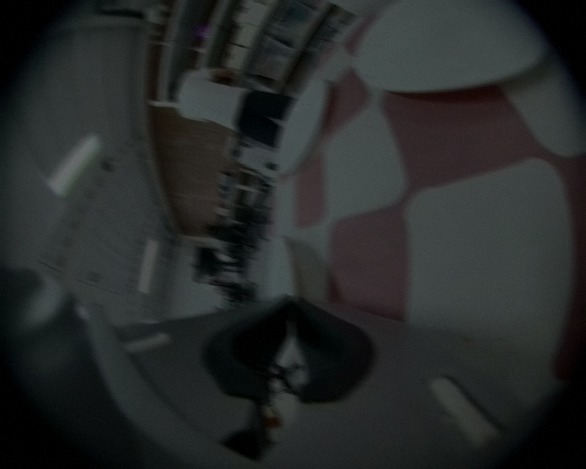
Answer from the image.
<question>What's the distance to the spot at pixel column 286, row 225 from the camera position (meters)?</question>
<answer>0.20 m</answer>
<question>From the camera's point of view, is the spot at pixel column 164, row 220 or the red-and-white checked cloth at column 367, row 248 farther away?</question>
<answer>the spot at pixel column 164, row 220</answer>
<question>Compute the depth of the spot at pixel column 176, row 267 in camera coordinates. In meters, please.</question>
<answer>3.74 m</answer>
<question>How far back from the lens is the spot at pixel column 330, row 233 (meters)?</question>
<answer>0.12 m</answer>
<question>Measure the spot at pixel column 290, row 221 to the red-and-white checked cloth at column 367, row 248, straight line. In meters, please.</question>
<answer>0.12 m</answer>
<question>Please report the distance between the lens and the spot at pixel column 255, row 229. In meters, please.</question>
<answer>3.33 m</answer>
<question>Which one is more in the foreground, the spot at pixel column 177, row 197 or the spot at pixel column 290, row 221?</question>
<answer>the spot at pixel column 290, row 221</answer>
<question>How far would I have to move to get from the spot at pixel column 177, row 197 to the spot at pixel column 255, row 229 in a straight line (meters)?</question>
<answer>2.16 m</answer>
